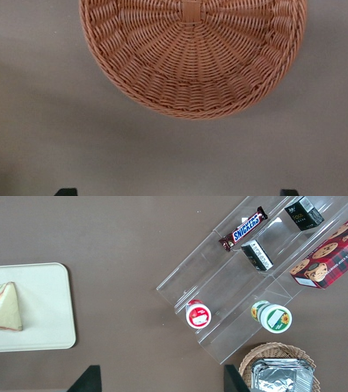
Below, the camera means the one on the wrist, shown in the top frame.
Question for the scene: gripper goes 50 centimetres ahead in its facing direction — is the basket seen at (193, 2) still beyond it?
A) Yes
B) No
B)
